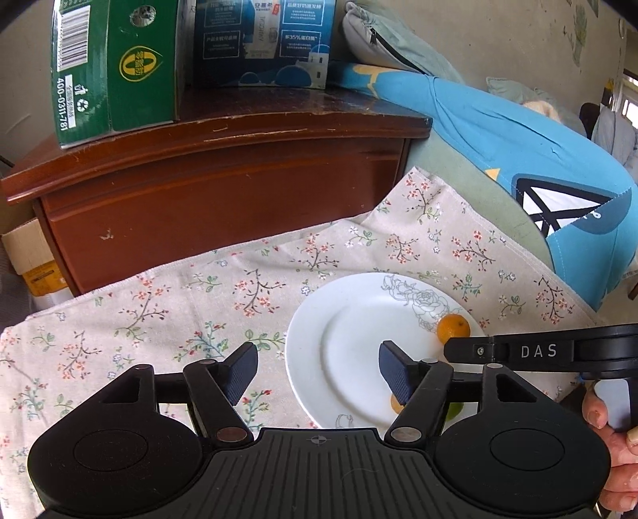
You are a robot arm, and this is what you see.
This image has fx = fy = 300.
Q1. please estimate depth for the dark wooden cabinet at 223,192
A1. 288 millimetres

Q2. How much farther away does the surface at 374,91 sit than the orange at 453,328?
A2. 149 millimetres

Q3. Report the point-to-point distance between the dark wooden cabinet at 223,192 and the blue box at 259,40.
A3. 307 millimetres

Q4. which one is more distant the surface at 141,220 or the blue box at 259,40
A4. The blue box at 259,40

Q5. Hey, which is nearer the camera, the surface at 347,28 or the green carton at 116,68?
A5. The green carton at 116,68

